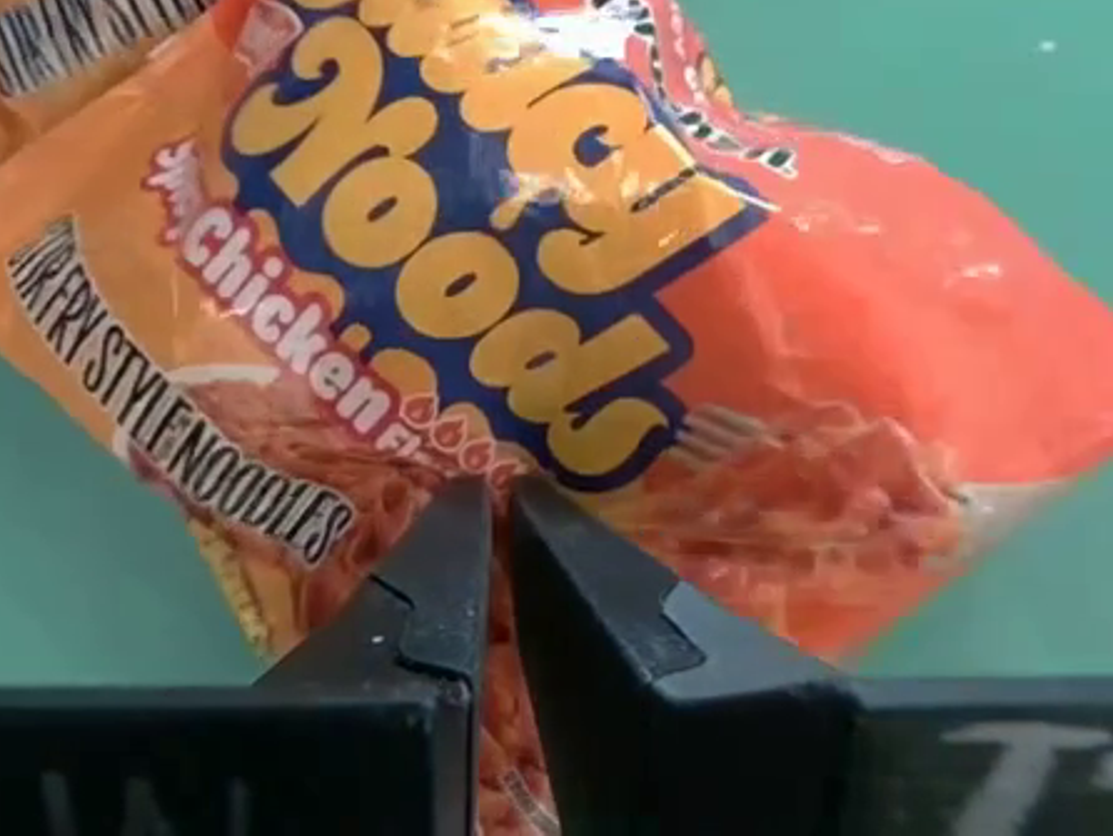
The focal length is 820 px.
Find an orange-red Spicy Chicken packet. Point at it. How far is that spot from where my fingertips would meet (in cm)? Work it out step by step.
Where the fingertips would meet: pixel (516, 527), depth ~ 10.9 cm
Orange-red Spicy Chicken packet: pixel (415, 248), depth ~ 9.8 cm
Forward = object depth - fingertip depth = 9.8 - 10.9 = -1.1 cm
Right of the fingertips ~ -1.3 cm
Down from the fingertips ~ -3.5 cm
Total distance = sqrt(forward**2 + right**2 + down**2) = sqrt((-1.1)**2 + (-1.3)**2 + (-3.5)**2) = 3.9 cm
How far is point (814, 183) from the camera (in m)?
0.096
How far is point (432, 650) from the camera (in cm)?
6.3
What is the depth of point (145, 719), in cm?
3.5
